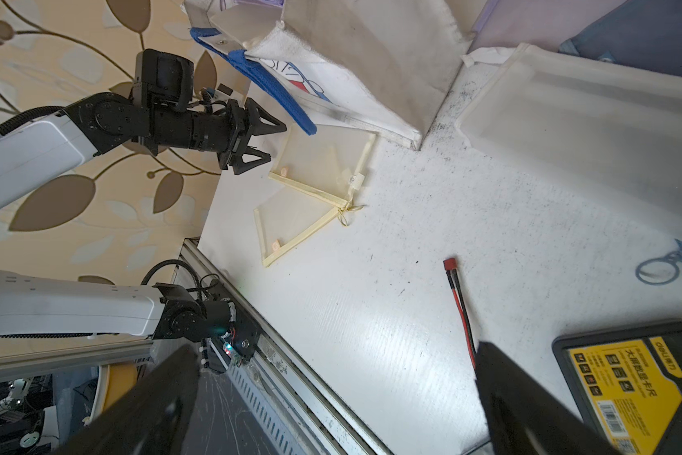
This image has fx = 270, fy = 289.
**Question:** The yellow label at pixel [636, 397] stays where it is. Does the bag at pixel [353, 55] need to move up or down in the image to get there?
**Answer:** Down.

**Question:** Getting the yellow label to the bag at pixel [353, 55] means moving it which way on screen, right or left?
**Answer:** Left.

**Question:** Looking at this image, if the gripper moves 460 mm forward, will the fingertips stop short of the bag at pixel [353, 55]? Answer yes or no.
**Answer:** No.

